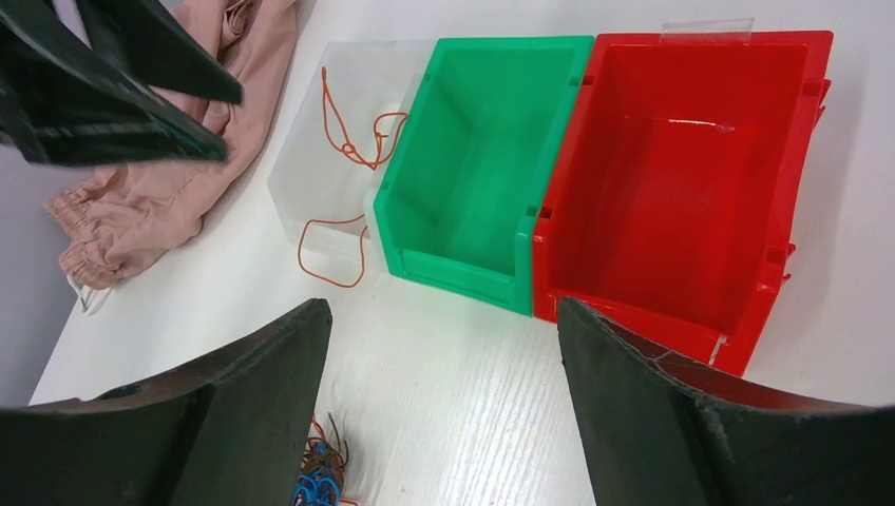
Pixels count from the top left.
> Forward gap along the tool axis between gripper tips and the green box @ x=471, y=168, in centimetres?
About 22.2 cm.
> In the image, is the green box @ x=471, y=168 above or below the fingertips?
In the image, the green box @ x=471, y=168 is above the fingertips.
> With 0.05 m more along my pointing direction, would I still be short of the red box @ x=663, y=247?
yep
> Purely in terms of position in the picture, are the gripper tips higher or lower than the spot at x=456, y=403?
The gripper tips are higher in the picture.
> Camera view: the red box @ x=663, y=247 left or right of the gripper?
Going by the photo, right.
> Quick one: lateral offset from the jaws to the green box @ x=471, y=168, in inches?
It's 0.9 in right.
